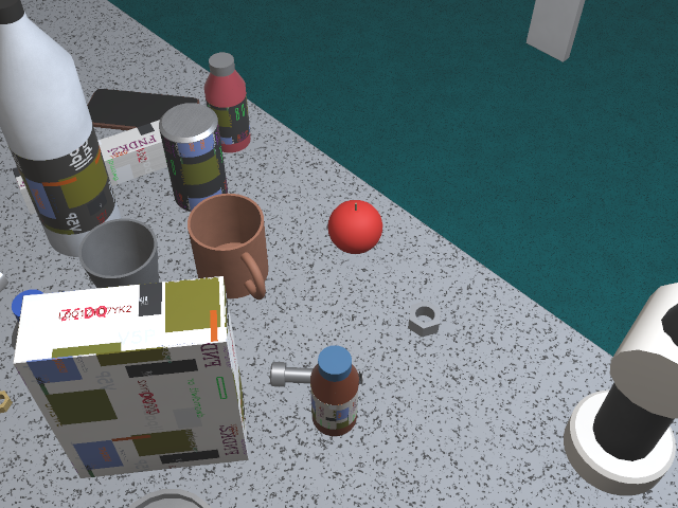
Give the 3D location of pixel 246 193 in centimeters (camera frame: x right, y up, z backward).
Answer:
(-11.5, 7.5, -97.8)

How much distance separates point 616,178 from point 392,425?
1.683 m

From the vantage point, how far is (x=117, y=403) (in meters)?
0.644

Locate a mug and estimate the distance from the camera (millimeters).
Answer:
(230, 230), 904 millimeters

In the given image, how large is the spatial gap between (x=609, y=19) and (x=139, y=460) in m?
2.493

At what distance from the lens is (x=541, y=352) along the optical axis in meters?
0.836

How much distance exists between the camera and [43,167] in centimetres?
79.9

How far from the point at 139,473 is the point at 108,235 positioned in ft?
0.824

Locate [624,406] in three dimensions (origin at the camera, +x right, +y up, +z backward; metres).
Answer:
(0.239, -0.128, -0.674)

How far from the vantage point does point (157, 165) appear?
0.995m

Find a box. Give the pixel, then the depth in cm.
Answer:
[136, 375], 61.4 cm

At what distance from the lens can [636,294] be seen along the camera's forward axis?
1996mm

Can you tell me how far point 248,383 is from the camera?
808mm

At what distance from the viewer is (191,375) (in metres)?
0.625

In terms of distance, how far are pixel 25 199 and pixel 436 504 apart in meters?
0.583

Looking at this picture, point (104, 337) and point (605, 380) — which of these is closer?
point (104, 337)

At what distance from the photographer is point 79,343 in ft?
1.941

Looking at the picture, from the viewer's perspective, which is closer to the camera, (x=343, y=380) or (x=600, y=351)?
(x=343, y=380)

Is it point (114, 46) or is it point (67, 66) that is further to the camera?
point (114, 46)
